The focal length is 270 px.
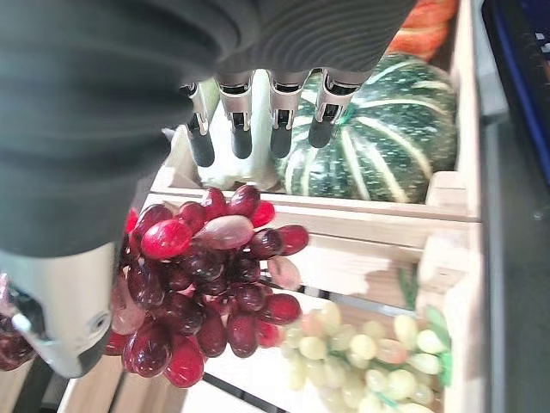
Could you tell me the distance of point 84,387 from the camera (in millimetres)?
311

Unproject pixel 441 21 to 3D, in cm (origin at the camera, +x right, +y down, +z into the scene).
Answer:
(22.6, -24.6, 34.0)

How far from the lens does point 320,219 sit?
32.6 centimetres

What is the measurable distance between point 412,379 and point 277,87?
271 millimetres

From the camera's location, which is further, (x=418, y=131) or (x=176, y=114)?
(x=418, y=131)

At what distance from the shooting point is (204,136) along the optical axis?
0.14 meters

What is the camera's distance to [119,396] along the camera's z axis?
35.1 centimetres

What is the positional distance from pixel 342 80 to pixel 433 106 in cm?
25.4

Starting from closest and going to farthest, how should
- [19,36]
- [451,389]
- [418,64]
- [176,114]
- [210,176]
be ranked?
1. [19,36]
2. [176,114]
3. [451,389]
4. [418,64]
5. [210,176]

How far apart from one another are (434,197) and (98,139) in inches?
11.25

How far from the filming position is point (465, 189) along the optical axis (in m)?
0.25

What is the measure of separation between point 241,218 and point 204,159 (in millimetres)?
38

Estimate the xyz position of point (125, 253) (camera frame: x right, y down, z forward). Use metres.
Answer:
(-0.069, 0.018, 0.139)

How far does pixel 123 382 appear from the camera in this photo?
13.94 inches

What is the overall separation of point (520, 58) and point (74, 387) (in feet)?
2.06

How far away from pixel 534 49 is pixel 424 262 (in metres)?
0.28

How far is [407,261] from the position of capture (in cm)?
36.1

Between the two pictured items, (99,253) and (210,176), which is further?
(210,176)

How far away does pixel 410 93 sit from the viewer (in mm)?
301

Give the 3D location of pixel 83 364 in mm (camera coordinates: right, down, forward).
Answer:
(-51, 42, 78)

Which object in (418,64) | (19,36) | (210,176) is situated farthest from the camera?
(210,176)

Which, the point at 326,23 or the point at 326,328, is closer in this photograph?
the point at 326,23

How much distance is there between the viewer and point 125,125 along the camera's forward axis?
0.05m
